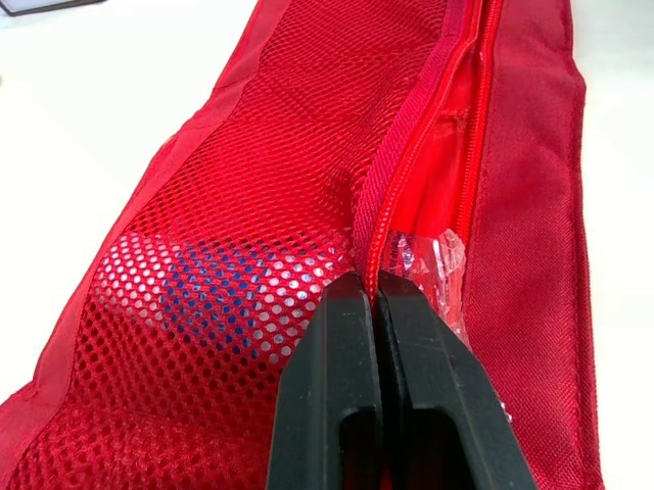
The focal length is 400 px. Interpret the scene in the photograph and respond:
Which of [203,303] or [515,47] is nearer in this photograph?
[203,303]

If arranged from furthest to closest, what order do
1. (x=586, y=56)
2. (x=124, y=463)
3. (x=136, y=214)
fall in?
(x=586, y=56) → (x=136, y=214) → (x=124, y=463)

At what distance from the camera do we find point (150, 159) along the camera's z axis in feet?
0.625

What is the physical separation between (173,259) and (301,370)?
71 mm

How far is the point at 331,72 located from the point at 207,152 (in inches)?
2.35

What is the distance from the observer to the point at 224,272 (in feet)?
0.365

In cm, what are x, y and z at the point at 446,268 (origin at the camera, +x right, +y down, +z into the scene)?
(3.2, 0.7, 11.1)

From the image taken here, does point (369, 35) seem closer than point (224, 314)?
No

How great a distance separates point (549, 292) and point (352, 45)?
12.0 cm

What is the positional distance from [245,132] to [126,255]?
63mm

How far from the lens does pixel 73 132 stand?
0.239 metres

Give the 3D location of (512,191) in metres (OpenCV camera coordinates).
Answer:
(0.062, -0.018, 0.134)

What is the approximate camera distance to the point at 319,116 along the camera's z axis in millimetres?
147

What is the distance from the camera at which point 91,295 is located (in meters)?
0.119

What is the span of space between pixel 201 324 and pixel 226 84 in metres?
0.127

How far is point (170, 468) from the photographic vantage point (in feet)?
0.302

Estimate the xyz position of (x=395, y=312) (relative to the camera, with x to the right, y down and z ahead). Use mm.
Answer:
(12, 12, 72)

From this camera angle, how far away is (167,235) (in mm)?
122

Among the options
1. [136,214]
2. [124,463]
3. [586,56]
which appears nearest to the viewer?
[124,463]

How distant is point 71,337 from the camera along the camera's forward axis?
0.119 metres

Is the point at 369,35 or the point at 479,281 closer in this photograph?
the point at 479,281

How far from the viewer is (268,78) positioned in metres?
0.168

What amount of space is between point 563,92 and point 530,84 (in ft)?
0.041
